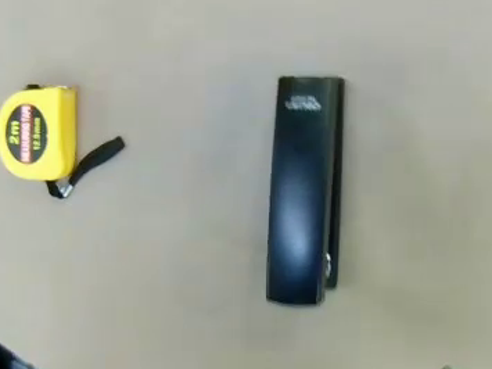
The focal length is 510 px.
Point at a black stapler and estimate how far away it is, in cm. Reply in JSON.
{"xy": [308, 144], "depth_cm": 23.8}
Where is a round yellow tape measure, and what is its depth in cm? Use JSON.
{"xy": [36, 138], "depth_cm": 28.8}
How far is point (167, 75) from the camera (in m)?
0.283
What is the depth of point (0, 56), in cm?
30.1
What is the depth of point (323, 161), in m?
0.239
